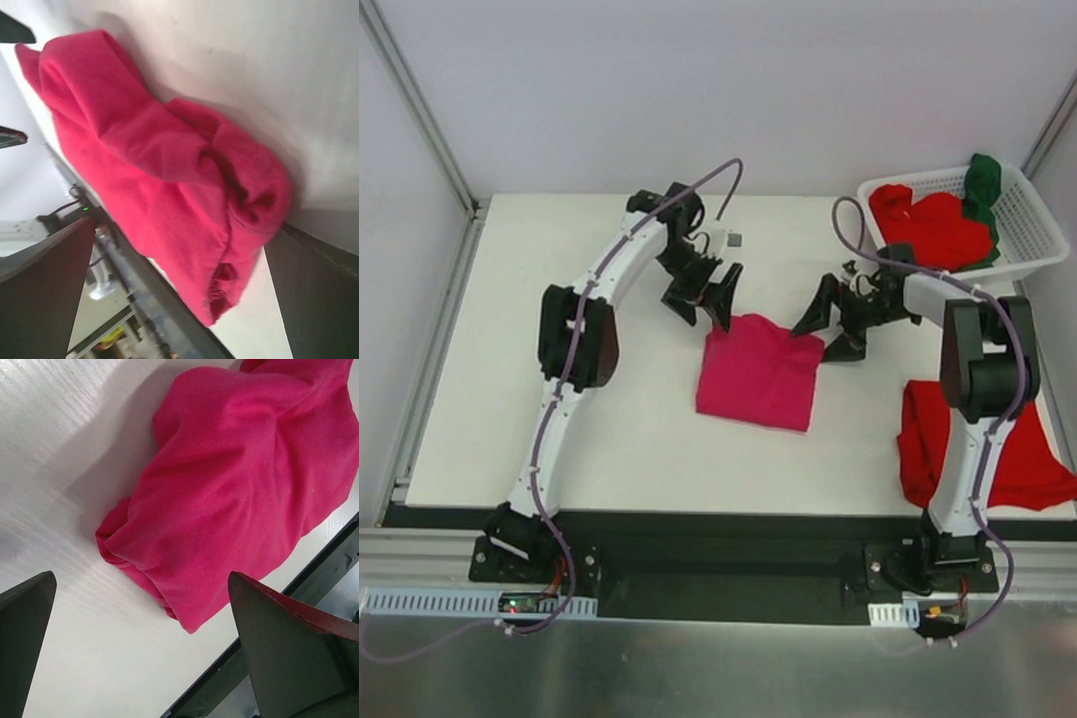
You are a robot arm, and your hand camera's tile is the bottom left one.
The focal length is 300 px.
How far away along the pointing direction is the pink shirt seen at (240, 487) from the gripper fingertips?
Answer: 0.032 meters
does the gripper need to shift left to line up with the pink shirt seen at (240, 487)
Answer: no
